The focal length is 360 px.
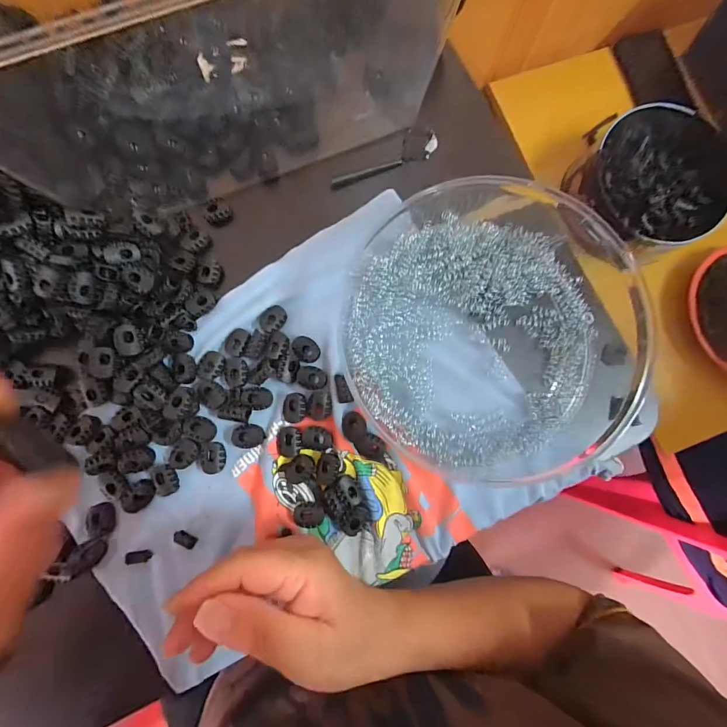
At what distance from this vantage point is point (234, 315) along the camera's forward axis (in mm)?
278

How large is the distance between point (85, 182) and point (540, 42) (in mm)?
604

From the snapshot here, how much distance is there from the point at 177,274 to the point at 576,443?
32.2 cm

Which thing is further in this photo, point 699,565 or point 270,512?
point 699,565

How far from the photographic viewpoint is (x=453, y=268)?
0.883 ft

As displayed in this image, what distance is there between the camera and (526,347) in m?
0.268

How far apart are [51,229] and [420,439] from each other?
0.291 meters

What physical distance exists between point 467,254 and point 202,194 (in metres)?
0.217

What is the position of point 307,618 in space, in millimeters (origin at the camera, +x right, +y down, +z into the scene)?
(-29, 132, 186)

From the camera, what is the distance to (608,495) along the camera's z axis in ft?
2.558

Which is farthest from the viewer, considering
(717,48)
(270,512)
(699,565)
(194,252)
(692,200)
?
(699,565)

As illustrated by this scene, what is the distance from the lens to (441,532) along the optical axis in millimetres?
257

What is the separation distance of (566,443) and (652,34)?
0.766 metres

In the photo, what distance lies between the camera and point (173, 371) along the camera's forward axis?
0.258 m

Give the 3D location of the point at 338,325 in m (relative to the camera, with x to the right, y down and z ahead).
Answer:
(-0.019, -0.029, 0.275)

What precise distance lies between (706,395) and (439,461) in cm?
58.7

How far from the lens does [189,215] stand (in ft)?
0.942

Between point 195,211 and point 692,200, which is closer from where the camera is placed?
point 195,211

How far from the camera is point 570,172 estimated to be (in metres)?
0.525

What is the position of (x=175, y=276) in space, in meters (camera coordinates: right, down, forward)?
(-0.140, -0.065, 0.267)

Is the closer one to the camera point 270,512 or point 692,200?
point 270,512

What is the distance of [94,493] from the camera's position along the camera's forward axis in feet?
0.832

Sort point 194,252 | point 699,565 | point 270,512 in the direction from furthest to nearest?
point 699,565 → point 194,252 → point 270,512
